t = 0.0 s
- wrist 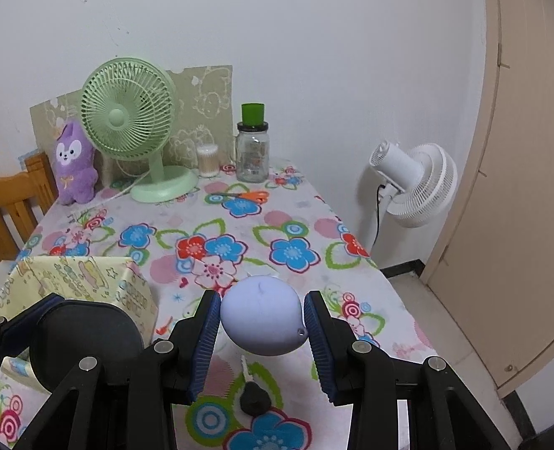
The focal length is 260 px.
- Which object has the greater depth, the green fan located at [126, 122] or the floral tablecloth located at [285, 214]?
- The more distant is the floral tablecloth.
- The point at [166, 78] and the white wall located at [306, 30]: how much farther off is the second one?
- Estimated 180 millimeters.
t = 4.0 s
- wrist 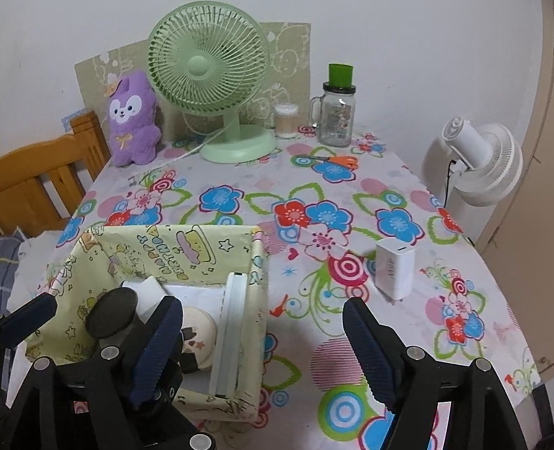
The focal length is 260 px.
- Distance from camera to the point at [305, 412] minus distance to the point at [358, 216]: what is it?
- About -194 millimeters.
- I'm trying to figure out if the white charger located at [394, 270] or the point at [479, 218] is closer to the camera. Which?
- That would be the white charger located at [394, 270].
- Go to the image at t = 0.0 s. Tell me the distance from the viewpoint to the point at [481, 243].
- Close to 924 millimeters.
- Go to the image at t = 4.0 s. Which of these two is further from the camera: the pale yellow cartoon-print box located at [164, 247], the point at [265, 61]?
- My answer is the point at [265, 61].
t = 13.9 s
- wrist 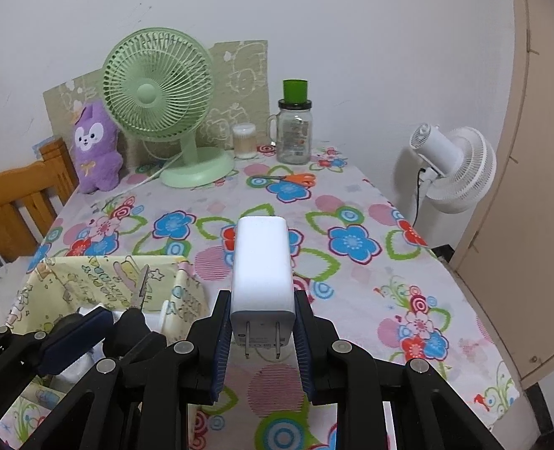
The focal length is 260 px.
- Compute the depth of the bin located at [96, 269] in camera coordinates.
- I'd say 214 millimeters.
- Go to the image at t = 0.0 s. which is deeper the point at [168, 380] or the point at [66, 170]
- The point at [66, 170] lies farther out.
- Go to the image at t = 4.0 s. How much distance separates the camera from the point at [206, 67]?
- Roughly 337 millimeters from the viewpoint.
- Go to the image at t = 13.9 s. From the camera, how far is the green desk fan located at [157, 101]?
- I'd estimate 347 millimeters.
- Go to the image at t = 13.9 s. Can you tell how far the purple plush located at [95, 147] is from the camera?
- 456 millimeters, roughly.
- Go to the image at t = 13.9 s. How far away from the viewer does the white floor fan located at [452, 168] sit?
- That's 614 millimeters.
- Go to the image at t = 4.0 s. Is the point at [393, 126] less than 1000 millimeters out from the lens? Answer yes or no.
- yes
